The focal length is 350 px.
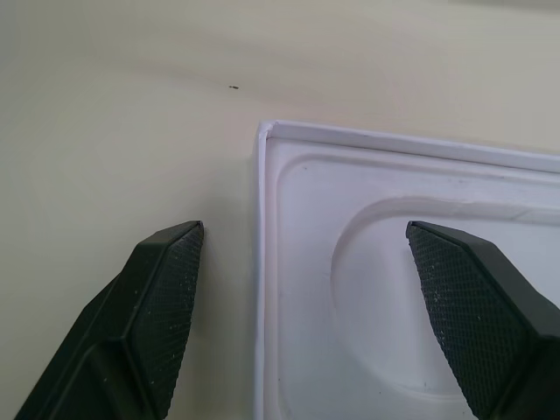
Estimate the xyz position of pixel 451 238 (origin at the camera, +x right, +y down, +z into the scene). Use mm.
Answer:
(41, 7, 80)

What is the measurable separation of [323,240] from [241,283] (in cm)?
2.7

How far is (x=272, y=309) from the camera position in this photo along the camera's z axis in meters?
0.089

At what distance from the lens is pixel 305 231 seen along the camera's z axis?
101 millimetres

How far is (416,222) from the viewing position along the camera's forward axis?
0.304ft

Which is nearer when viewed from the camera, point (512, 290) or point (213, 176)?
point (512, 290)

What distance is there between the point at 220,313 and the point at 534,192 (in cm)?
12.0

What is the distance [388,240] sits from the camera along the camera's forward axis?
0.360 ft

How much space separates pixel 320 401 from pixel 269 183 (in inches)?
2.34

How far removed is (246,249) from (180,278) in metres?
0.030

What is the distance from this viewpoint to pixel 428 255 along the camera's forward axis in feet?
0.290

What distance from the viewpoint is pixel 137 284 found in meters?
0.063

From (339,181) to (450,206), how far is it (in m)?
0.041

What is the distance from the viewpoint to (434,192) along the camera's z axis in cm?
11.8

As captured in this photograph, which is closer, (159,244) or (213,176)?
(159,244)

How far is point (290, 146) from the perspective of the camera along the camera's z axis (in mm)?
109

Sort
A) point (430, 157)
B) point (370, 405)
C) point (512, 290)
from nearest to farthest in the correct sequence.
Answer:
1. point (512, 290)
2. point (370, 405)
3. point (430, 157)

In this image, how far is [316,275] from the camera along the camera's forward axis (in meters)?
0.096

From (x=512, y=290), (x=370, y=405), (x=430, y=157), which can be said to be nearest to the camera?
(x=512, y=290)

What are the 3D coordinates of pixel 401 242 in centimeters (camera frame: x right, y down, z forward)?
(4.0, 1.1, 11.0)

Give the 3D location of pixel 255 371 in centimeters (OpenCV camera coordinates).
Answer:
(-0.5, 4.0, 8.5)

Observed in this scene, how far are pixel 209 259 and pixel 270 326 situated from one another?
2.8 cm

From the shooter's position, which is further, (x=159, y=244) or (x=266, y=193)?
(x=266, y=193)
